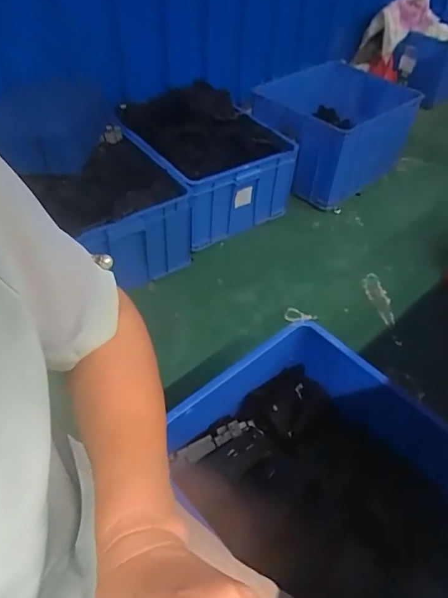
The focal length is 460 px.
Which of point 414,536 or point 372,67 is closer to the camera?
point 414,536

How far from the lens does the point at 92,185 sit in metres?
1.329

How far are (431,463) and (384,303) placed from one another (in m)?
0.691

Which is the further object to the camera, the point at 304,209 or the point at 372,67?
the point at 372,67

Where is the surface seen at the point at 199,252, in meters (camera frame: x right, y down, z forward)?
(-0.084, -0.162, 1.610)

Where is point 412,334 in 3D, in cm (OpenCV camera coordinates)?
(58.3, 10.8, 140.3)

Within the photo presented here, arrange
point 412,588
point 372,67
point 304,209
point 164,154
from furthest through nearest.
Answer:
point 372,67
point 304,209
point 164,154
point 412,588

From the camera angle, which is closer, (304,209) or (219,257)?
(219,257)

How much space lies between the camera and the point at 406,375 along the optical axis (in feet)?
4.074

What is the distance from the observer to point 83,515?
0.352 m

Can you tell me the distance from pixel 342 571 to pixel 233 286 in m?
0.872

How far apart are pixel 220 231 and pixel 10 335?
4.629ft

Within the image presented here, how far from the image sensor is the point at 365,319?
146.1 cm

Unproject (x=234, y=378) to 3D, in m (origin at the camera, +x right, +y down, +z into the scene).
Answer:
(0.022, 0.164, 0.945)

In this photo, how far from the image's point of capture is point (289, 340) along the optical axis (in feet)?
3.363

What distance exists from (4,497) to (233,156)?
51.04 inches

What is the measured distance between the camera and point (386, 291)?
1.549 m

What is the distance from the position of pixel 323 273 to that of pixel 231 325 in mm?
410

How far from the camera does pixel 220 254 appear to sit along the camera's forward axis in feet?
5.260

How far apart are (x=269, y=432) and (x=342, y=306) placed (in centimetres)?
64.7

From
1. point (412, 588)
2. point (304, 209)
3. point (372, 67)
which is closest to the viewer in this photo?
point (412, 588)

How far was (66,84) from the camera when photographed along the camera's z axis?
1.525m

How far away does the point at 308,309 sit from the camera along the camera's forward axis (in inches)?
59.34
